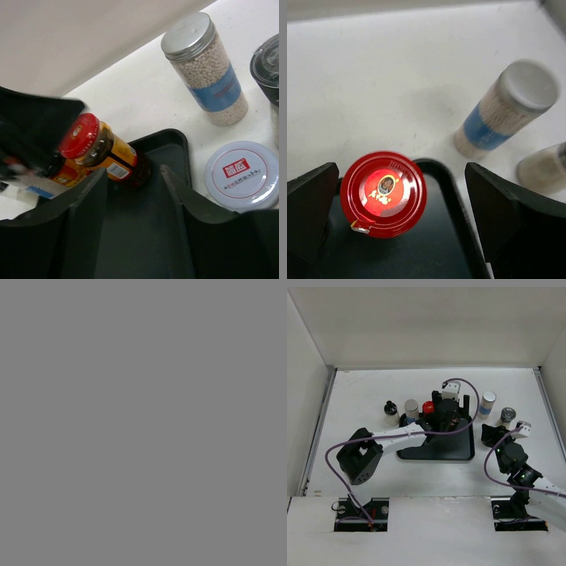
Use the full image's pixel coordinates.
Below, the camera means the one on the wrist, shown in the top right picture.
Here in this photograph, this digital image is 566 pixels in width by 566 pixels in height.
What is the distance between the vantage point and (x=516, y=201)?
0.278ft

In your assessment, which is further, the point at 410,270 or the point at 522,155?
the point at 522,155

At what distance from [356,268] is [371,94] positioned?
246 mm

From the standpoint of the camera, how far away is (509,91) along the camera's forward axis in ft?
0.732

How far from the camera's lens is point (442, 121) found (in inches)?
14.36

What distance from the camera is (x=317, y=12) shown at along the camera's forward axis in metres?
0.404

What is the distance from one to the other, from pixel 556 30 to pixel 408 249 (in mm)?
557

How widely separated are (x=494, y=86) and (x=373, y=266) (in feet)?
0.808

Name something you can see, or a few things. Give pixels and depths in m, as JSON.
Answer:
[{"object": "black tray", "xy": [444, 238], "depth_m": 0.292}, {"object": "red-capped jar", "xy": [383, 194], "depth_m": 0.167}, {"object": "blue-labelled bottle", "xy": [508, 110], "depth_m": 0.235}]

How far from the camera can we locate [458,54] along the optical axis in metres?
0.434

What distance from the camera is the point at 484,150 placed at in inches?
12.27

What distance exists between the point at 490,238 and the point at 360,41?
39.4 centimetres

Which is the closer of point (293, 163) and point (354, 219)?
point (354, 219)

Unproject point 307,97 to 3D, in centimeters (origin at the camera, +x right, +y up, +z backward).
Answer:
(-18.1, 6.4, -33.1)

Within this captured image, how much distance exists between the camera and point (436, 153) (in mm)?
340

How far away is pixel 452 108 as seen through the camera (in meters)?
0.380

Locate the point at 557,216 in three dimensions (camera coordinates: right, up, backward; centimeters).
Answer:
(3.6, -2.1, -6.4)

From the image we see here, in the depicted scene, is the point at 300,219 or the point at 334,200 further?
the point at 334,200
